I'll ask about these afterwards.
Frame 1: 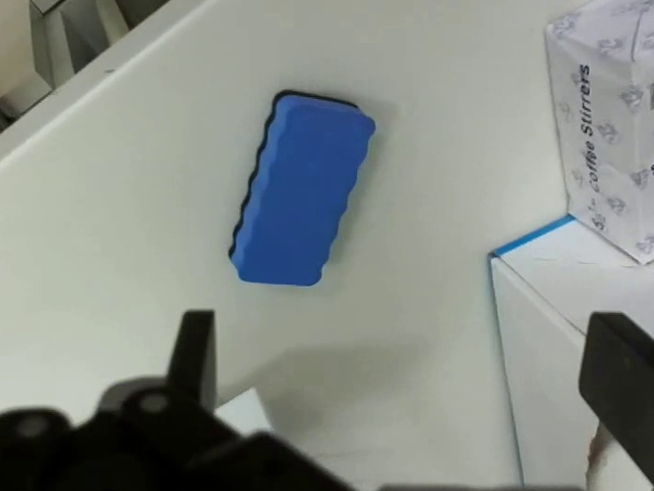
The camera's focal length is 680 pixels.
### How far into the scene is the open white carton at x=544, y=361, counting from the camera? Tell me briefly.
Estimated at 46.6 centimeters.

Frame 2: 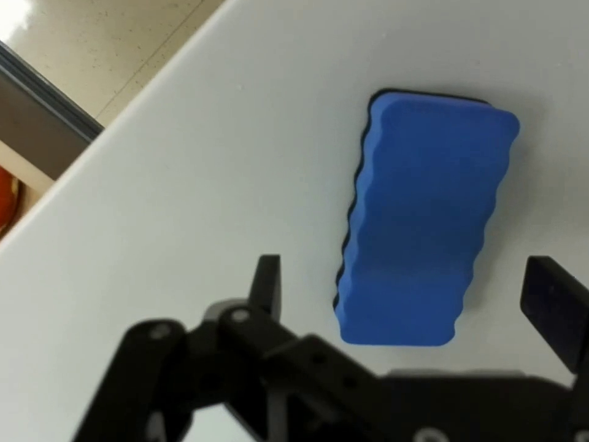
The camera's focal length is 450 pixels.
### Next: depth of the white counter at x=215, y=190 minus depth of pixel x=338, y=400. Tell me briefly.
The gap is 10.3 centimeters.

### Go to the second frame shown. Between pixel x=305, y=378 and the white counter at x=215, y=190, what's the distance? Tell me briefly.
Straight line: 11.1 centimeters.

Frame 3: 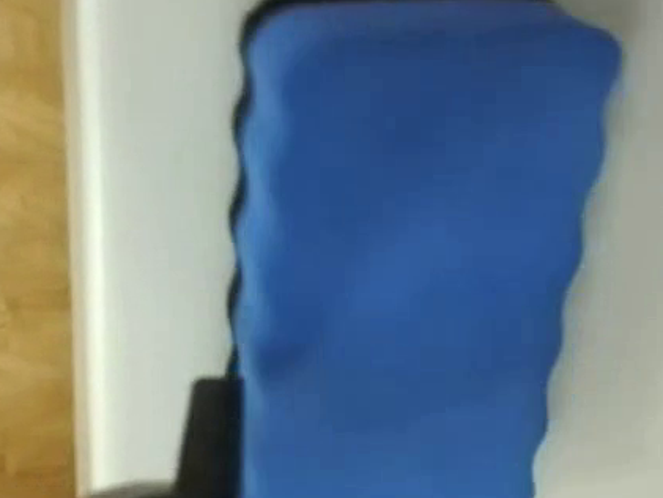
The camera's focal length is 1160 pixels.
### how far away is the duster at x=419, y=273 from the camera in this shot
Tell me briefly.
About 18.6 centimeters.

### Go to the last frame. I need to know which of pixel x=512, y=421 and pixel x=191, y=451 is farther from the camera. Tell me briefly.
Pixel x=512, y=421 is further.

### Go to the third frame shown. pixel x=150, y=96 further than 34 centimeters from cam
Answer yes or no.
no

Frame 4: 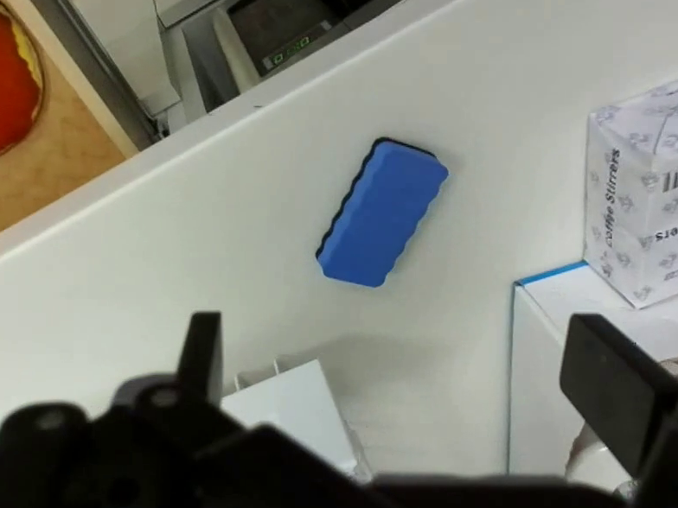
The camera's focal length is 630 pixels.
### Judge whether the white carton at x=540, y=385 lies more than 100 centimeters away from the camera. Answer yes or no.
no

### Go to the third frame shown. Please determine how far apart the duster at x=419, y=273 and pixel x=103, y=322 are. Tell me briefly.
approx 5.2 centimeters

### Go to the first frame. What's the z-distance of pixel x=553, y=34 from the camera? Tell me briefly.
Its depth is about 38.7 centimeters.

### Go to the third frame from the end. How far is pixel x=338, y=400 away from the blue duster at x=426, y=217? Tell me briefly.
My estimate is 10.5 centimeters.

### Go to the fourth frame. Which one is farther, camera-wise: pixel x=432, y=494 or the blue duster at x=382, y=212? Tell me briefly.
The blue duster at x=382, y=212 is the more distant one.

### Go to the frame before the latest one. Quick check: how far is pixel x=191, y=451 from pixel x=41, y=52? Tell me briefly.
I get 22.0 centimeters.

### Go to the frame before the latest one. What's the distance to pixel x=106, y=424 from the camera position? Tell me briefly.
About 19.8 centimeters from the camera.

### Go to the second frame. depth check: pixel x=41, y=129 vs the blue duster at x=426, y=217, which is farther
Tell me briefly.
Pixel x=41, y=129 is further.

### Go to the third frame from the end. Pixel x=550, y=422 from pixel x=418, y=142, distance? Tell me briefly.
Around 10.1 centimeters.

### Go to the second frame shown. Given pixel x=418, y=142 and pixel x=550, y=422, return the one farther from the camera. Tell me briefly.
Farther: pixel x=418, y=142

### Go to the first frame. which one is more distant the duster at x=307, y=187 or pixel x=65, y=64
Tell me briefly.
It would be pixel x=65, y=64.

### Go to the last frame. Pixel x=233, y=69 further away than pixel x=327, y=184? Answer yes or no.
yes

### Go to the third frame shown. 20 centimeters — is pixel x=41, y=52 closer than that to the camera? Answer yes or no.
no

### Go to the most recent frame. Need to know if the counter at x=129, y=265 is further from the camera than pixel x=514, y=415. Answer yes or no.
no

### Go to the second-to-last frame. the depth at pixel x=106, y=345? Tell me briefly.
It's roughly 19.0 centimeters from the lens.

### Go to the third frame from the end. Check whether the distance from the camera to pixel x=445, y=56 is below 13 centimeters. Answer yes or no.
no

